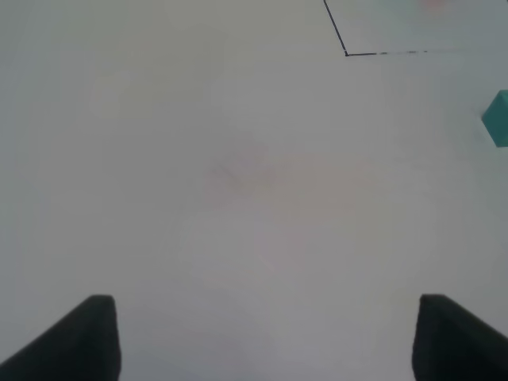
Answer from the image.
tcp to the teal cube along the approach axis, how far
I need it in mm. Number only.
355
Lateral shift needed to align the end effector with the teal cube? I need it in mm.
right: 226
